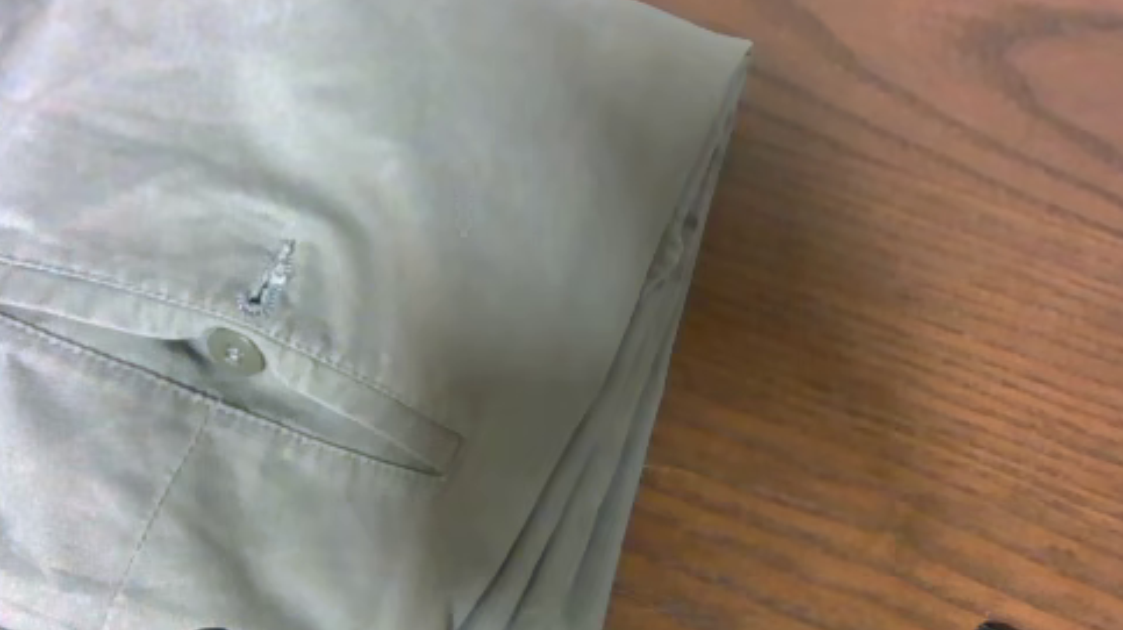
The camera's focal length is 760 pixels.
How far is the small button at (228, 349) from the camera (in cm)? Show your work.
True span ≈ 1.6 cm
Opposite edges: (208, 339), (264, 367)
Apparent span = √((264 - 208)² + (367 - 339)²) = 63 px
Distance = focal length · true span / apparent span = 760 · 1.6 / 63 = 19.3 cm
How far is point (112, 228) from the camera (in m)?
0.20
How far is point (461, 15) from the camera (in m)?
0.22
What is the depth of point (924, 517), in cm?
22.9
